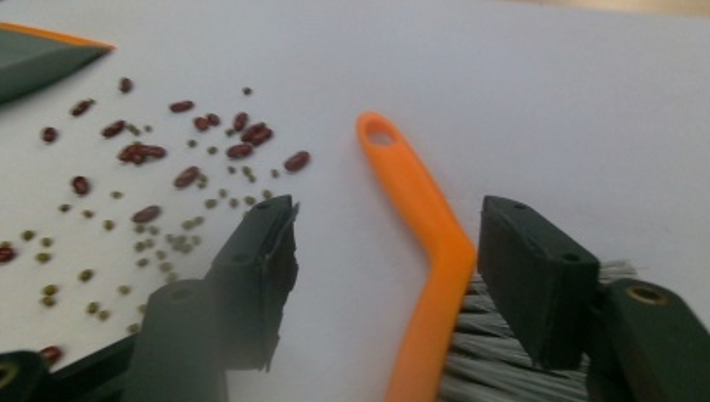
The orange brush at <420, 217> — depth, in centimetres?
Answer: The camera is 17.6 cm from the orange brush at <420, 217>.
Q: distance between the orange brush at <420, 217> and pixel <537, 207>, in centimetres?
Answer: I'd say 5.9 cm.
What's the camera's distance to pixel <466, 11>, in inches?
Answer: It's about 12.2 in away.
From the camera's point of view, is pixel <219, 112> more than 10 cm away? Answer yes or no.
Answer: yes
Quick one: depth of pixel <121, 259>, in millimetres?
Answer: I'd estimate 191 mm.
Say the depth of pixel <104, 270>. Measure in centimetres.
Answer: Estimated at 18.8 cm.
